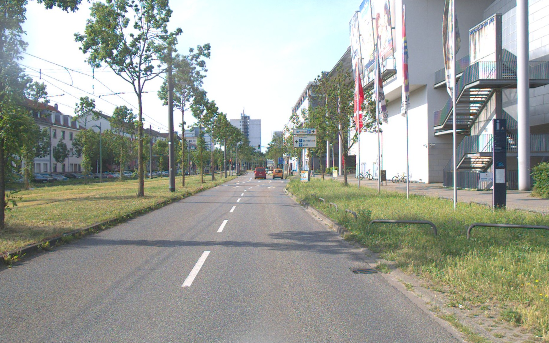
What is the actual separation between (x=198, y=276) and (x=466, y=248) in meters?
4.66

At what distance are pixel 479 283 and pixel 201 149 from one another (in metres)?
44.3

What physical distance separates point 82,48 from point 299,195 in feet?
41.6

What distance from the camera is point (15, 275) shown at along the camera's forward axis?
7253 millimetres

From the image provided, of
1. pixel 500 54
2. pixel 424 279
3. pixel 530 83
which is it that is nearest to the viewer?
pixel 424 279

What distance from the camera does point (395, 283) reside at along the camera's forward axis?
23.4ft

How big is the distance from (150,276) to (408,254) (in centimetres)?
432

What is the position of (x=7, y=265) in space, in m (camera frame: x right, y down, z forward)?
(-4.20, 1.40, 7.98)

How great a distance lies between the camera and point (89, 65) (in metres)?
22.6

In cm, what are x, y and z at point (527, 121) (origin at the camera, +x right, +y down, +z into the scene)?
(1777, -333, 3579)

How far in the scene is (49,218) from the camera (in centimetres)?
1416

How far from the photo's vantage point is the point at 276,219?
1633 centimetres

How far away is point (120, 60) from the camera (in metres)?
21.2

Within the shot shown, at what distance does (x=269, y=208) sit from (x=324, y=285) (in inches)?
553

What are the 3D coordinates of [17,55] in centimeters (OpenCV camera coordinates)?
(-545, -233, 1072)

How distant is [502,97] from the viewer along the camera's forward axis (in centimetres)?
3243

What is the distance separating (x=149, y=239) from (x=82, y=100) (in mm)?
40894

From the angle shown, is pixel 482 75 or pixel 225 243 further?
pixel 482 75

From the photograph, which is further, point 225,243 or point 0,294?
point 225,243

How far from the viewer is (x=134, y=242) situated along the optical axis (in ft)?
35.4

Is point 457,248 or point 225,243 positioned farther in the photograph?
point 225,243

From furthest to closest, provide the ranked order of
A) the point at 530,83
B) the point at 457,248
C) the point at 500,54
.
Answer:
the point at 500,54
the point at 530,83
the point at 457,248

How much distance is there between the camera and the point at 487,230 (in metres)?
11.2
